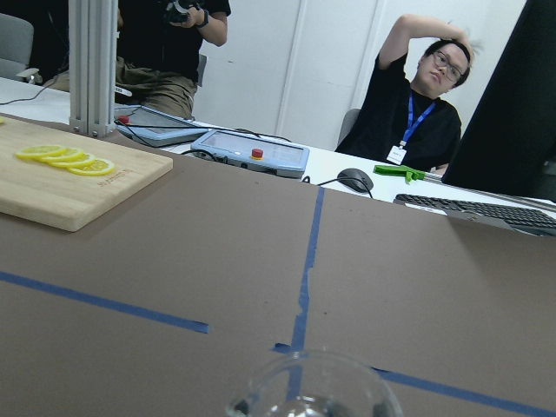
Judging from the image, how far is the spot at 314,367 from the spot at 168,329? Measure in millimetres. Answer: 114mm.
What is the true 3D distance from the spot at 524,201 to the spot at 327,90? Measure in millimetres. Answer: 1520mm.
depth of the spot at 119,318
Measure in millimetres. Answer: 310mm.
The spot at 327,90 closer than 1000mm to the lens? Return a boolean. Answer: False
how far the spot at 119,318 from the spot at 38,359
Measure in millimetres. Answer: 61mm.
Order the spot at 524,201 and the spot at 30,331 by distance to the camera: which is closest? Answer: The spot at 30,331.
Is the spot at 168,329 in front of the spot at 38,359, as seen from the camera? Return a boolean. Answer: False
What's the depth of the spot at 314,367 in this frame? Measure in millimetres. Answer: 294mm.
